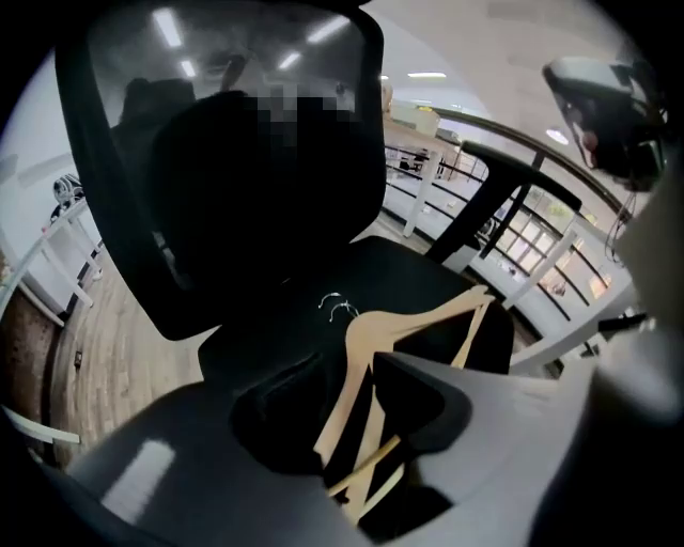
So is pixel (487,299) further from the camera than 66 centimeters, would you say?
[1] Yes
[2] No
2
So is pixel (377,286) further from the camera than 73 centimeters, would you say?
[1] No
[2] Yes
1
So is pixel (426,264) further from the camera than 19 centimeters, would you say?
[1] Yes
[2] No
1
